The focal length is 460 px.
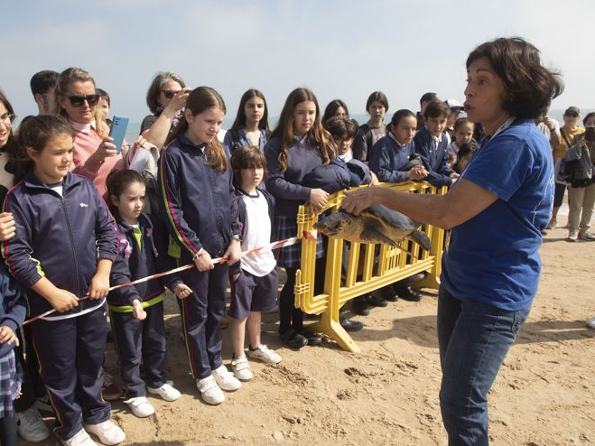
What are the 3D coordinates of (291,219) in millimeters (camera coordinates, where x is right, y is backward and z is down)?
(-72, -4227, -27)

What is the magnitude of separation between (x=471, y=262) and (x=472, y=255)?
29 mm

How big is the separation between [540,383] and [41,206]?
3.97 metres

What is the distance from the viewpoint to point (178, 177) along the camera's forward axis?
10.1ft

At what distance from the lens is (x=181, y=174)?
3084 mm

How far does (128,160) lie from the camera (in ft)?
11.3

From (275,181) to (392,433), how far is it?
217cm

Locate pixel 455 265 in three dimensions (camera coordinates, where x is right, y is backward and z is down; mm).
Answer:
(724, -2234, 203)

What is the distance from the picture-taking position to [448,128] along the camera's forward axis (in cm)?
822

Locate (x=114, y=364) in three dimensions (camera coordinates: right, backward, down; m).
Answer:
(-1.62, -3.82, 1.24)

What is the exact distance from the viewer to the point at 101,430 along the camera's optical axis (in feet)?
9.23

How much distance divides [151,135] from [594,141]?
27.8 feet

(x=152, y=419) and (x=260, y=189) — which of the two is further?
(x=260, y=189)

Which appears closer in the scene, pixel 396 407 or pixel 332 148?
pixel 396 407

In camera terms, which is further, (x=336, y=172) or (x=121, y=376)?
(x=336, y=172)

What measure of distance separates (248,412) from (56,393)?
52.6 inches

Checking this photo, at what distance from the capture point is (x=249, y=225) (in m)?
3.62

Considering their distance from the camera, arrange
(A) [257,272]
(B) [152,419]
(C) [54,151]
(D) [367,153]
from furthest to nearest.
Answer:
(D) [367,153], (A) [257,272], (B) [152,419], (C) [54,151]

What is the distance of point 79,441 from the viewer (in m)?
2.69

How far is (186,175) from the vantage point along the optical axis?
3081 mm

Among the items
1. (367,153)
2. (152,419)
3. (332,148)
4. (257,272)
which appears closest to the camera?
(152,419)

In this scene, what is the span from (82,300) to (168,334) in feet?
6.62

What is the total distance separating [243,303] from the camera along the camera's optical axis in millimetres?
3629
